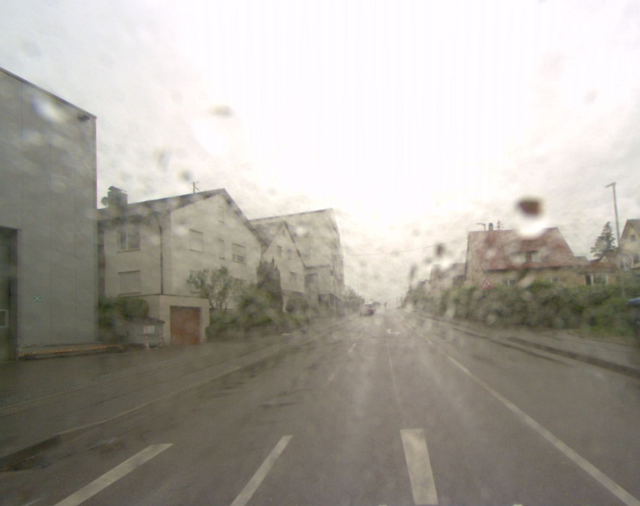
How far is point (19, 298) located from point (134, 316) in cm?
500

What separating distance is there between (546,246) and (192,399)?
145ft

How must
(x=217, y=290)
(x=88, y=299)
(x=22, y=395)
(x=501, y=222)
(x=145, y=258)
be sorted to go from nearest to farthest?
1. (x=22, y=395)
2. (x=88, y=299)
3. (x=145, y=258)
4. (x=217, y=290)
5. (x=501, y=222)

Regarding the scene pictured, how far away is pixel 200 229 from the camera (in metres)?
29.3

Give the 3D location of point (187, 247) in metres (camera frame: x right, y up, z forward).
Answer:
(-8.19, 0.19, 27.90)

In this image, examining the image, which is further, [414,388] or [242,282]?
[242,282]

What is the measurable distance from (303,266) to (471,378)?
45.2m

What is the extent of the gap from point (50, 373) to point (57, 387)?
3168 millimetres

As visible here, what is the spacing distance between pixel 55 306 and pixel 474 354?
16.8 m

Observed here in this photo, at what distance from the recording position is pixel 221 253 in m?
31.4

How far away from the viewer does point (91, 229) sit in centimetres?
2023

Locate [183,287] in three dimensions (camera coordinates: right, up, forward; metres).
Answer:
(-8.30, -2.39, 27.02)

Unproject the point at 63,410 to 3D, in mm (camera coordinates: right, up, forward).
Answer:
(-4385, -2811, 7531)

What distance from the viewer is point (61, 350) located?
18.0 m

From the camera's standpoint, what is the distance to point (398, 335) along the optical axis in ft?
63.4

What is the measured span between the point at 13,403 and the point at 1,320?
13.2 meters

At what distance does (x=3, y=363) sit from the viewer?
54.4ft

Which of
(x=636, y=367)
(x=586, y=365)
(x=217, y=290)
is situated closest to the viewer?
(x=636, y=367)

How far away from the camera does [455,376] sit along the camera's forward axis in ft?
27.0

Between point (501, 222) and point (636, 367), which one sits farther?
point (501, 222)

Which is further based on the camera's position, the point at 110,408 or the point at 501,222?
the point at 501,222

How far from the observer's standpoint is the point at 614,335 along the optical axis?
12.3 m

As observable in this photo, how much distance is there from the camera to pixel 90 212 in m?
20.4
